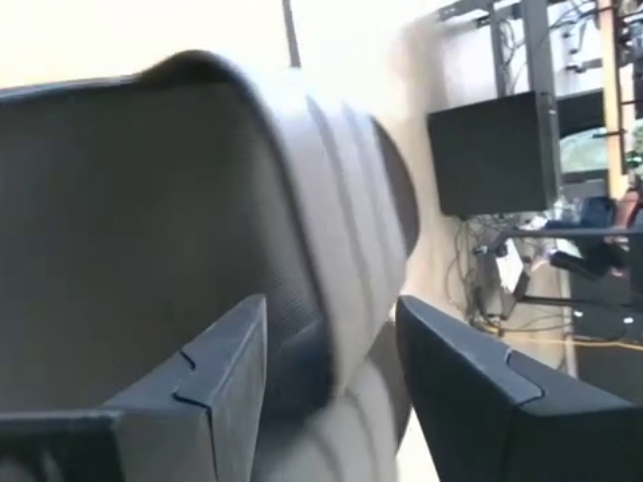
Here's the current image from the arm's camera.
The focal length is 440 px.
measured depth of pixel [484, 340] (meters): 0.08
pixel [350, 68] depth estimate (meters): 1.80
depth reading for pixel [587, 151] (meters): 2.77
